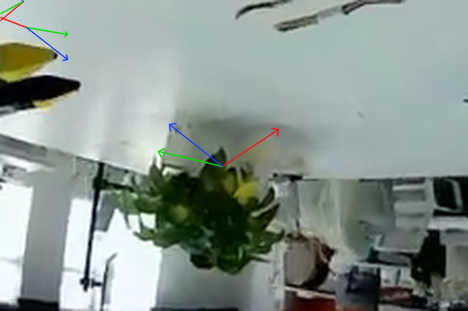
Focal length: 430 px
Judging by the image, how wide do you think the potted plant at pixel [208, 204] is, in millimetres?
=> 323 mm
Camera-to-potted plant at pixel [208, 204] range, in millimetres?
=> 900 mm
